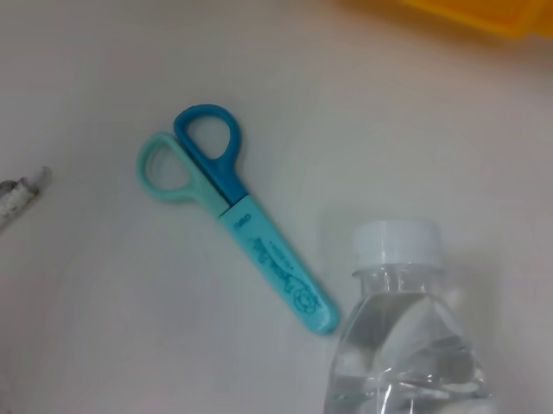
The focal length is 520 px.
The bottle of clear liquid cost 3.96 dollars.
What's the depth of point x=65, y=349 in this frame? No need to be exact. 24 cm
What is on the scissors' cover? Dark printed lettering and a drawing
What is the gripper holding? The gripper isn't seen holding anything.
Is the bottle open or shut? Shut, with its cap on
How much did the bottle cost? The bottle cost 3.96 dollars.
Work out how far the scissors near x=232, y=216 is from point x=371, y=71. No need to be exact. 9 cm
